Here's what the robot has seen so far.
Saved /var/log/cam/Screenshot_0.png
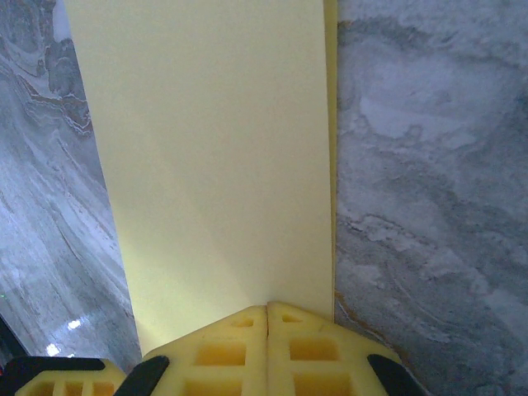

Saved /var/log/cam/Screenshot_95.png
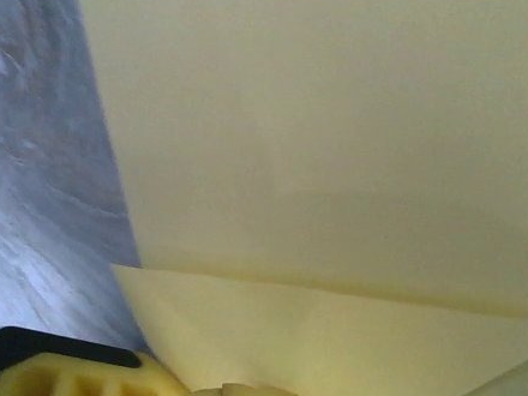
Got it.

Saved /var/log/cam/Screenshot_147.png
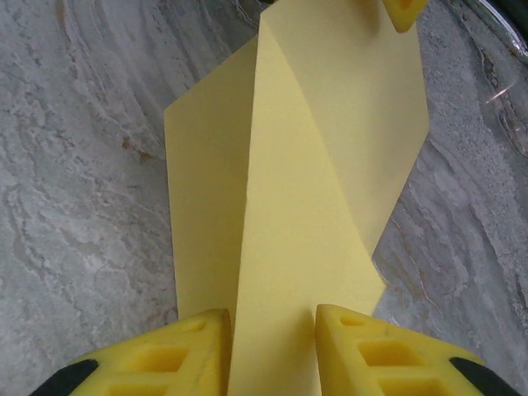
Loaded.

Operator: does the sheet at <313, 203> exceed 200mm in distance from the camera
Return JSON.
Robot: {"answer": false}
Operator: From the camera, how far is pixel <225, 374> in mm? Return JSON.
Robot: {"answer_mm": 83}
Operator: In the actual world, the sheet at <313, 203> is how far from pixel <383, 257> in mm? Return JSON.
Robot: {"answer_mm": 65}
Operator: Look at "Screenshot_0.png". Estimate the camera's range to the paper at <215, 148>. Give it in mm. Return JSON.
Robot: {"answer_mm": 89}
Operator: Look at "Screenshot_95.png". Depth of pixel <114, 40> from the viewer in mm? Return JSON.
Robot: {"answer_mm": 112}
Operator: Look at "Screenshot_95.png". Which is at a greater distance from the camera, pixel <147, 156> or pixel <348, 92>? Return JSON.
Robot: {"answer": "pixel <147, 156>"}
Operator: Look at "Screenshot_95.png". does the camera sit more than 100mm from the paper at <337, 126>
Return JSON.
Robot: {"answer": false}
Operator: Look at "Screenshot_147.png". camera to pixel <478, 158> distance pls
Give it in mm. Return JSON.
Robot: {"answer_mm": 192}
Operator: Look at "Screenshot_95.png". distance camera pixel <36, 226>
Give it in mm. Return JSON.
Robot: {"answer_mm": 179}
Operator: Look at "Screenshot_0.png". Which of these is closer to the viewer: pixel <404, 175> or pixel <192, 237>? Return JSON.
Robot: {"answer": "pixel <404, 175>"}
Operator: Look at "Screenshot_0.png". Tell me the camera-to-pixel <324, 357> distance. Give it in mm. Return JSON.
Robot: {"answer_mm": 73}
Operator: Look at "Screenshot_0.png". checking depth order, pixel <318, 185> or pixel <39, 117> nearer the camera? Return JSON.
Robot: {"answer": "pixel <318, 185>"}
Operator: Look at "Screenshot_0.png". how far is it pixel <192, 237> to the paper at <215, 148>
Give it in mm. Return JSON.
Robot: {"answer_mm": 33}
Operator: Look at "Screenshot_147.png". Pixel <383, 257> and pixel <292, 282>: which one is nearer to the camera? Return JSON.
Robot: {"answer": "pixel <292, 282>"}
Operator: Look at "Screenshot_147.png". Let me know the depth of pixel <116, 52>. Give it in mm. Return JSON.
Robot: {"answer_mm": 128}
